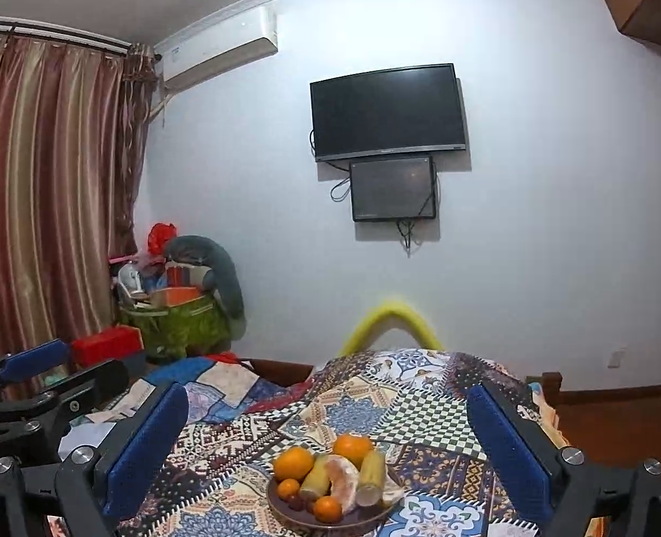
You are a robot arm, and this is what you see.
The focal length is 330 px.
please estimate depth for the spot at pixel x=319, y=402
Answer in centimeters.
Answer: I'd say 67 cm.
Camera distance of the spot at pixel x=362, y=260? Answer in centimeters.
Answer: 166 cm from the camera.
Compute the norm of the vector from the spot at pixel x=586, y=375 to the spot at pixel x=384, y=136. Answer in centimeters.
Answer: Roughly 160 cm.
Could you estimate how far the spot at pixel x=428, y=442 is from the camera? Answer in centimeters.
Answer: 51 cm, roughly.
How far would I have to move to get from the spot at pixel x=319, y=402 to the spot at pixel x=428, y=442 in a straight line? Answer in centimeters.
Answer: ~25 cm
